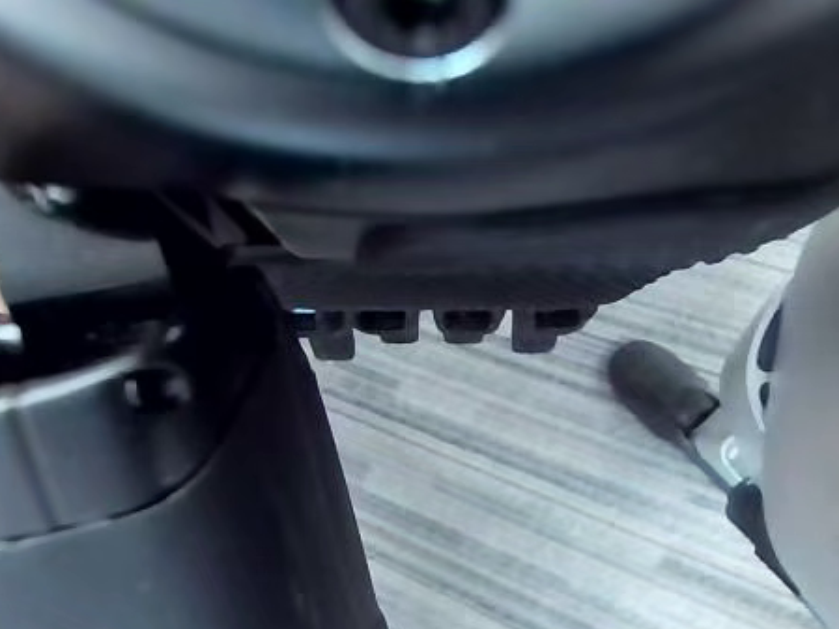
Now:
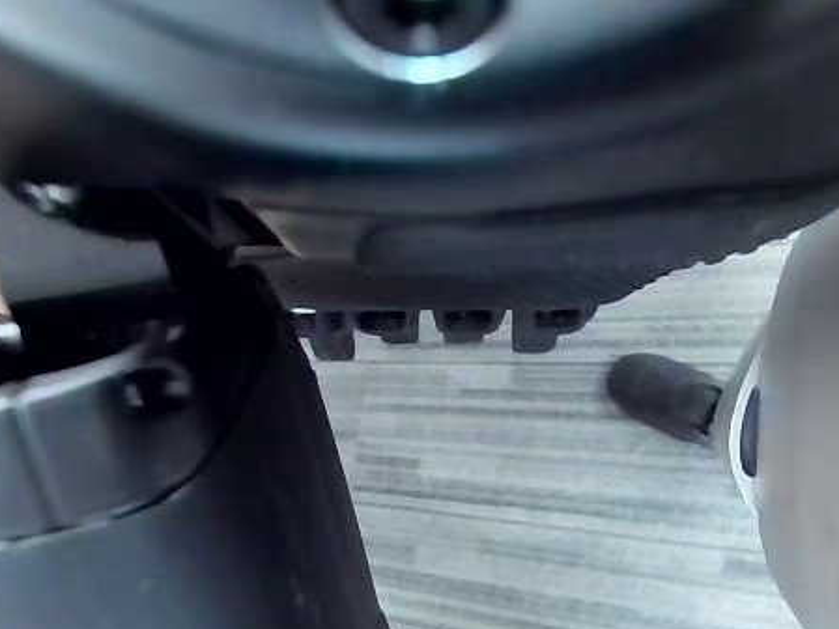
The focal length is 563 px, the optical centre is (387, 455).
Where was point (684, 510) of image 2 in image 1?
[641, 501]
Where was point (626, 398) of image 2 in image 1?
[623, 382]
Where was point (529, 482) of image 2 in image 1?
[504, 434]
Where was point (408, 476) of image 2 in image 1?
[383, 395]
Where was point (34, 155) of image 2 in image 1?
on the gripper
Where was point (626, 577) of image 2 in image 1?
[567, 548]
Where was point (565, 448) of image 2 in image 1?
[549, 411]
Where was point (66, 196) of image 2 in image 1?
on the gripper
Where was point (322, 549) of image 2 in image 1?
on the gripper
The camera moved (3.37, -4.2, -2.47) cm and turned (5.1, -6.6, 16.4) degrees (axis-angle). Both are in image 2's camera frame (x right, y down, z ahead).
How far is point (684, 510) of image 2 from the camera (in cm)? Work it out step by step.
Same point in image 1: (641, 501)
Lens distortion: small
Corrected for the turn = (641, 501) rotated by (-5.1, 6.6, -16.4) degrees = (735, 467)
Parallax in x = 735 − 684 = 51 px
Pixels from centre = 735 − 387 = 348 px
Depth = (focal length × move right − pixels from centre × move ahead) ÷ parallax = (563 × 3.37 − 348 × (-2.47)) ÷ 51 = (1897.31 − (-859.56)) ÷ 51 = 2756.87 ÷ 51 = 54.1 cm
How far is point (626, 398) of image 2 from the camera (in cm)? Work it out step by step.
Same point in image 1: (623, 382)
Lens distortion: small
Corrected for the turn = (623, 382) rotated by (-5.1, 6.6, -16.4) degrees = (674, 354)
Parallax in x = 674 − 626 = 48 px
Pixels from centre = 674 − 387 = 287 px
Depth = (focal length × move right − pixels from centre × move ahead) ÷ parallax = (563 × 3.37 − 287 × (-2.47)) ÷ 48 = (1897.31 − (-708.89)) ÷ 48 = 2606.2 ÷ 48 = 54.3 cm
